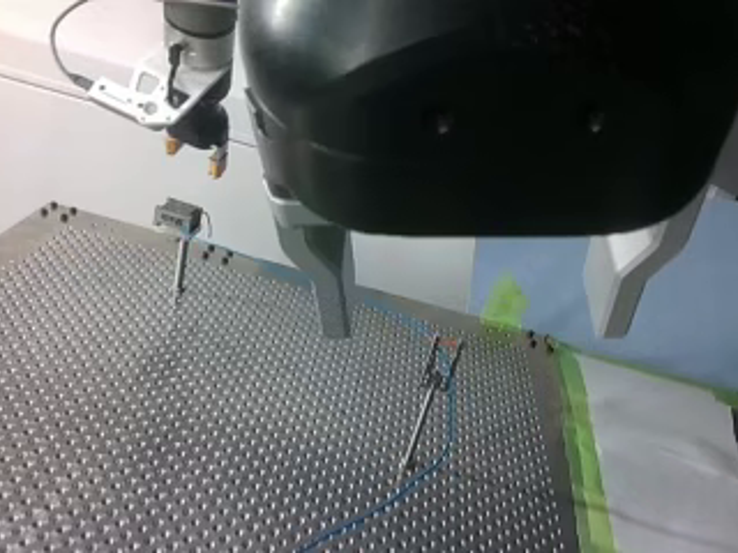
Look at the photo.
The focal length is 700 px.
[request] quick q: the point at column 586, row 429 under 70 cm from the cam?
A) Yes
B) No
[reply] B
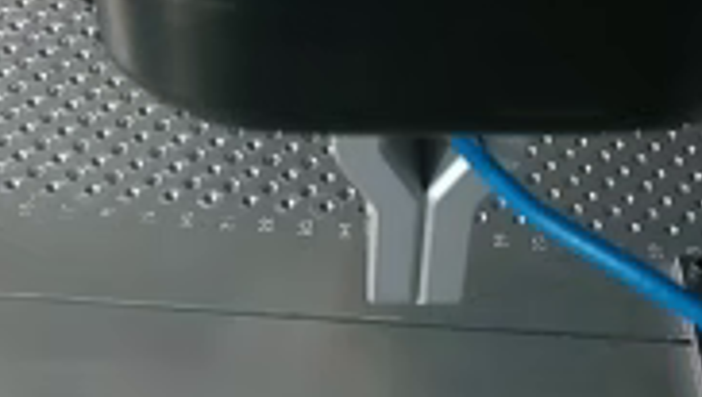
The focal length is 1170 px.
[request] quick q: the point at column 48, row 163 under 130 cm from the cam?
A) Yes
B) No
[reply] A
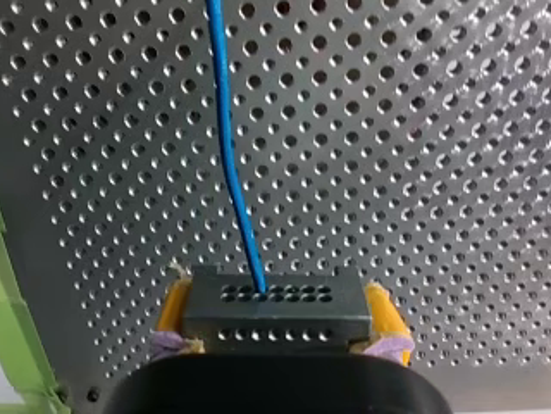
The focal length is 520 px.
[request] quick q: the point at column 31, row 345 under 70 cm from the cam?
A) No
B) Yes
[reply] B
